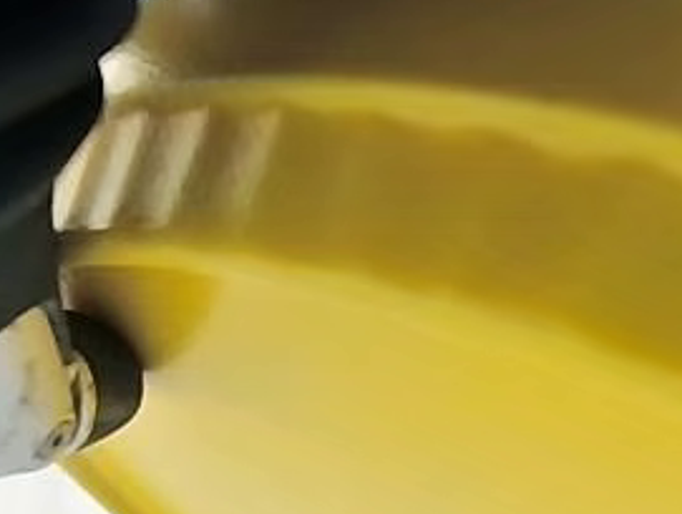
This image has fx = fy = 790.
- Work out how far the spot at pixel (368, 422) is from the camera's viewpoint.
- About 97mm.
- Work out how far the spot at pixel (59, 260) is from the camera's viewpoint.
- About 84mm.
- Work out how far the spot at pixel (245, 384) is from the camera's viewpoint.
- About 107mm.
